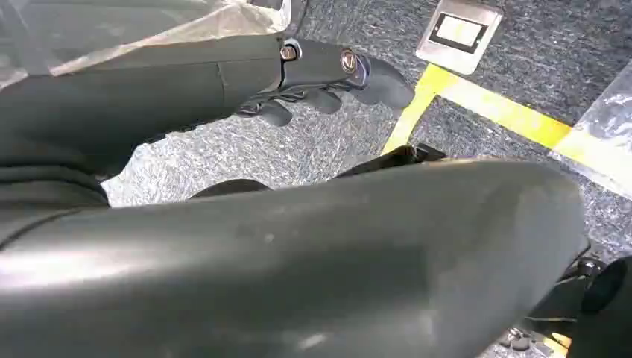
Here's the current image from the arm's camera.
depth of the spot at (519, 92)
474 mm

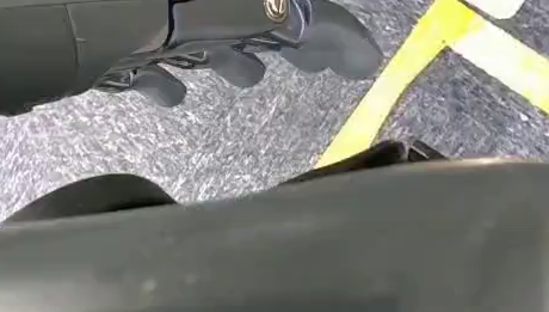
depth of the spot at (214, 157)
688 mm

